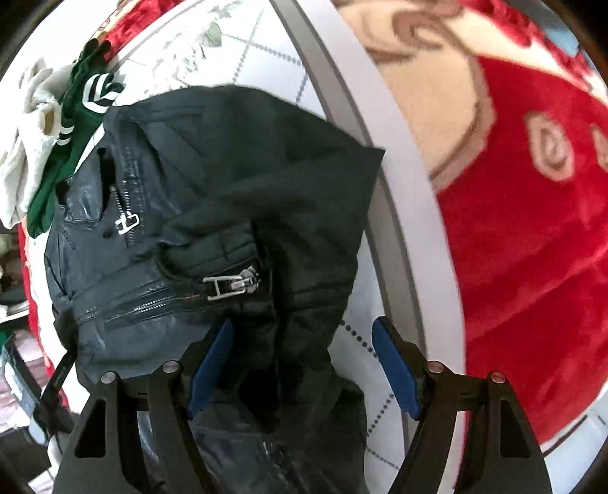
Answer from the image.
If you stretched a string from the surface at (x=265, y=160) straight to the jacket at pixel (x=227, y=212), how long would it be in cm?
3 centimeters.
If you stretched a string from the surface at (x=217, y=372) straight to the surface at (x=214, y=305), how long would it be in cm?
3 centimeters.
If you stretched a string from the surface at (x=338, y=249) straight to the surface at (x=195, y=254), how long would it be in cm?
7 centimeters.
